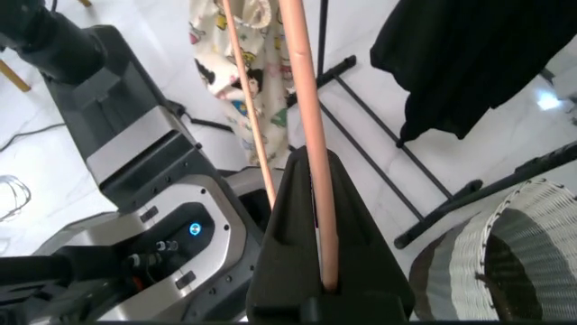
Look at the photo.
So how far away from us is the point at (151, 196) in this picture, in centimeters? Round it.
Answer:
~41 cm
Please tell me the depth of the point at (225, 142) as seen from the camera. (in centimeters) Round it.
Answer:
~119 cm
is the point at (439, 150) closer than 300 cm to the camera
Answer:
yep
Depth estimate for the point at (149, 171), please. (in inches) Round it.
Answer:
~16 in
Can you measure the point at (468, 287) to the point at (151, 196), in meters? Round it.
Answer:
~0.65 m
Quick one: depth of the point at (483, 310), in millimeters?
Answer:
~573 mm
